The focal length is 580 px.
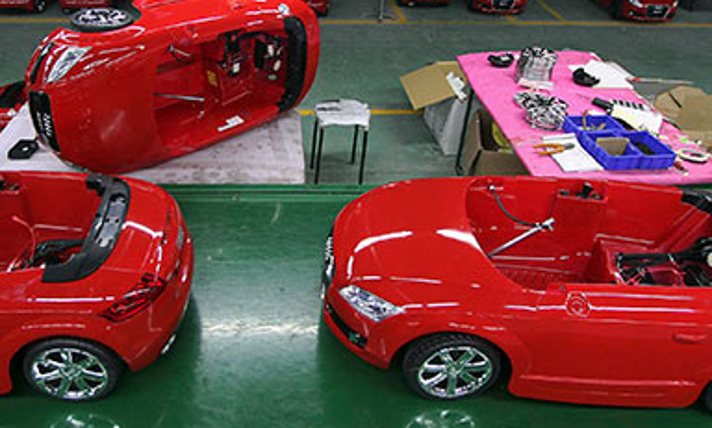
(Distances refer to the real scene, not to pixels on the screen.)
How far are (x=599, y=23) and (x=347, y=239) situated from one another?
33.6 feet

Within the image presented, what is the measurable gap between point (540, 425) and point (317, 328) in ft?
3.79

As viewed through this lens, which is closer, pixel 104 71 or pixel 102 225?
pixel 102 225

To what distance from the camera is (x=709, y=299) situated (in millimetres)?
2819

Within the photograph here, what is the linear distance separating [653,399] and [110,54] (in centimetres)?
342

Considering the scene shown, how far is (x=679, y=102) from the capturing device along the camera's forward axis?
21.0ft

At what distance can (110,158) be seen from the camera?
3850 millimetres

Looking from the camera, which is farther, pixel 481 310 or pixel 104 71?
pixel 104 71

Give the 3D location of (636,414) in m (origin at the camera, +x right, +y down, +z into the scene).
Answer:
(1.30, 0.94, 3.15)

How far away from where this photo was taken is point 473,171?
19.2 feet

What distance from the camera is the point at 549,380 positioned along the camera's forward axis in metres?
2.93

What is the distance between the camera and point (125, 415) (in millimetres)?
2690

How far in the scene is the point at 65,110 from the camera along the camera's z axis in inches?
134

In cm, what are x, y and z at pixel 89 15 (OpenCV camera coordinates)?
(-175, -131, 351)

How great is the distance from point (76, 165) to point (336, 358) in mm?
2250

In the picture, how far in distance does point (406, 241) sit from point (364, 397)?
2.61 feet

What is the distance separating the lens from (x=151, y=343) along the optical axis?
2.64 meters

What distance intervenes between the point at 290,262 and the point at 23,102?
393 cm

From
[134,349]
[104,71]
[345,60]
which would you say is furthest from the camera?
[345,60]

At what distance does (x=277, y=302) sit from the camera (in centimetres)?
344

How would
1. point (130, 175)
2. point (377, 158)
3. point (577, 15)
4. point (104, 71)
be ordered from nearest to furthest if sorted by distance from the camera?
point (104, 71) → point (130, 175) → point (377, 158) → point (577, 15)

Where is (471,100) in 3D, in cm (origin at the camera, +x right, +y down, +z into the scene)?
(119, -123, 649)
